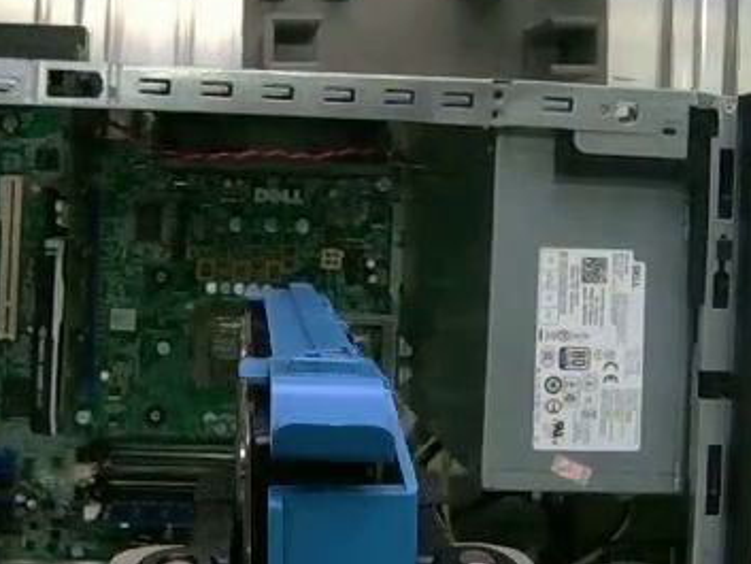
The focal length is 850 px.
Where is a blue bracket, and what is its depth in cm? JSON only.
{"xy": [339, 535], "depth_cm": 11.7}
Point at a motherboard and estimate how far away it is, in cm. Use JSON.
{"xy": [103, 256], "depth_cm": 45.4}
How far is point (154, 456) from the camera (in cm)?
45.0
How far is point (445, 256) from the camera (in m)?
0.385
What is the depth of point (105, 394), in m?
0.454
